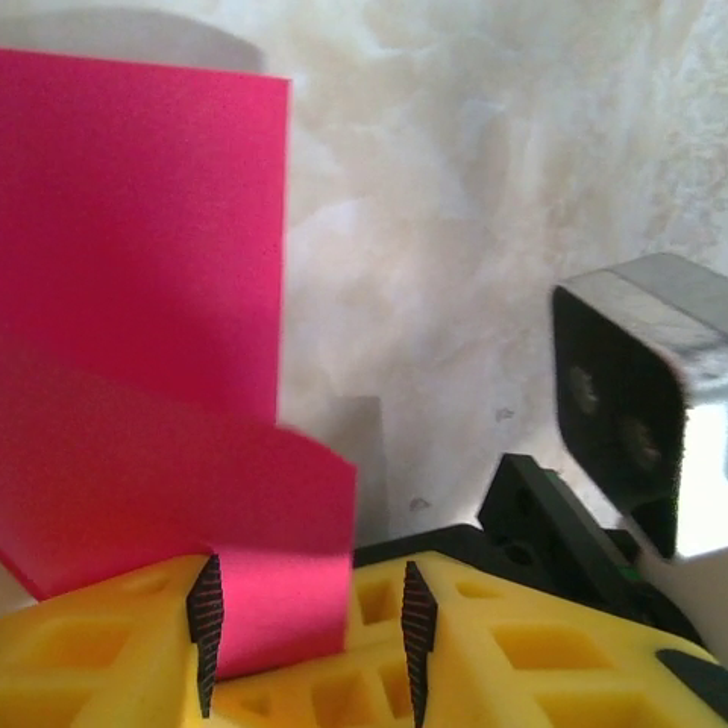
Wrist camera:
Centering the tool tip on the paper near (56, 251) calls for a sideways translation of 0.03 m left.
